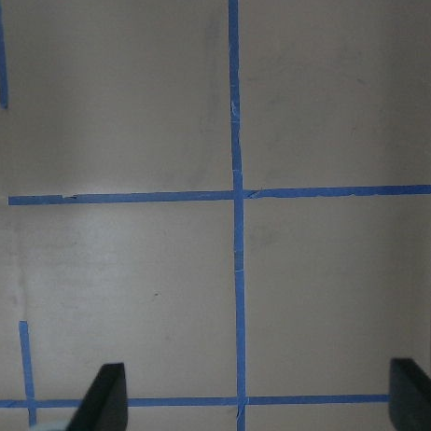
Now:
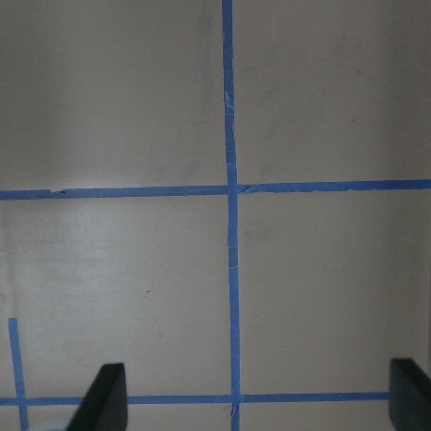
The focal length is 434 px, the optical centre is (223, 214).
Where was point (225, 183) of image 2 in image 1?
[231, 188]
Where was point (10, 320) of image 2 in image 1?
[21, 323]
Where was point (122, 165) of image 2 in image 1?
[132, 171]
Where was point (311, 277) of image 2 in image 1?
[315, 280]
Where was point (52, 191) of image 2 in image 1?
[64, 197]
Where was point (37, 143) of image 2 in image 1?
[50, 150]
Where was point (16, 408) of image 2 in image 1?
[25, 410]
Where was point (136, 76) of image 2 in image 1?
[146, 86]
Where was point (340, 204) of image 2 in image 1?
[342, 209]
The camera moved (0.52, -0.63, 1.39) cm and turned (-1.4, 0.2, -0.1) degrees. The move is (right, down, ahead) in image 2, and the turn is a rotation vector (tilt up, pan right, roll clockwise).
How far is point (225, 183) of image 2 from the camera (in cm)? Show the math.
Same point in image 1: (231, 188)
Lens distortion: small
Corrected for the turn = (231, 188) rotated by (1.4, -0.2, 0.1) degrees = (230, 177)
Shift in y = 177 - 183 = -6 px, too small to triangulate
Depth ~ 45.7 cm
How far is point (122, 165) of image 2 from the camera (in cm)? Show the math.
Same point in image 1: (132, 171)
Lens distortion: small
Corrected for the turn = (132, 171) rotated by (1.4, -0.2, 0.1) degrees = (130, 160)
Shift in x = 130 - 122 = 8 px, too small to triangulate
Depth ~ 45.4 cm
